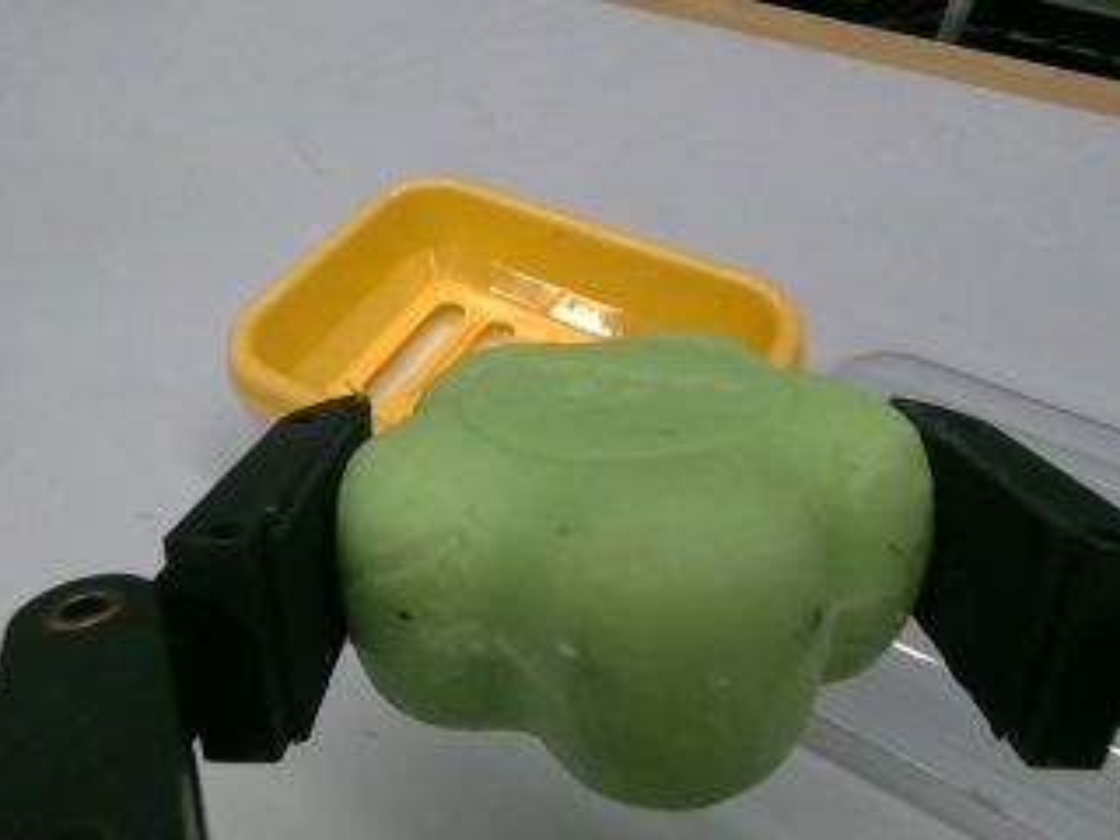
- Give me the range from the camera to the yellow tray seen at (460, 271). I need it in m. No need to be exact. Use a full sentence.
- The yellow tray seen at (460, 271) appears at a camera distance of 0.23m.
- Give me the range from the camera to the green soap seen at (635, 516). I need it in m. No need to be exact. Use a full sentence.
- The green soap seen at (635, 516) appears at a camera distance of 0.07m.
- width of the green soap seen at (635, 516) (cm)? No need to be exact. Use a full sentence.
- A grasp on the green soap seen at (635, 516) requires a jaw opening of about 6cm.
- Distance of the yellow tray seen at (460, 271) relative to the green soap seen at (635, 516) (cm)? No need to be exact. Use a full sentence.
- The distance of the green soap seen at (635, 516) from the yellow tray seen at (460, 271) is about 18cm.
